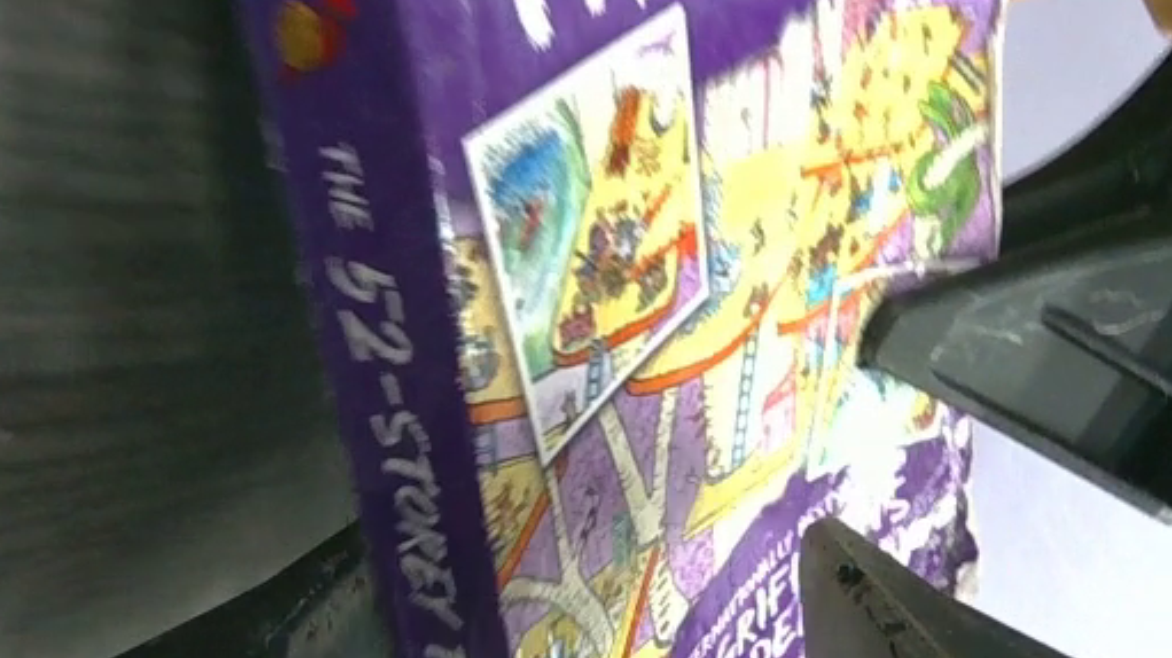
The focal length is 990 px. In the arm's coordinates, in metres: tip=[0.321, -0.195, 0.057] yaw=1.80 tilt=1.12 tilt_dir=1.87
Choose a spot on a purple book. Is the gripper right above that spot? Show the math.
Purple book: pixel (631, 58)
Where the gripper would land: (604, 517)
Error right in the image: about 0.009 m
Error up in the image: about 0.069 m
Image right, in the arm's axes = (cos(yaw), sin(yaw)) = (cos(1.80), sin(1.80)) = (-0.227, 0.974)
Image up, in the arm's axes = (-sin(yaw), cos(yaw)) = (-0.974, -0.227)
Move = error right * image right + error up * image up = 0.009 * (-0.227, 0.974) + 0.069 * (-0.974, -0.227) = (-0.069, -0.007) m
Goal = tip + move = (0.321, -0.195) + (-0.069, -0.007) = (0.252, -0.202) m
Distance to move = sqrt((-0.069)^2 + (-0.007)^2) = 0.069 m
Lined up (within 0.02 m)? 0.069 >= 0.02, so no
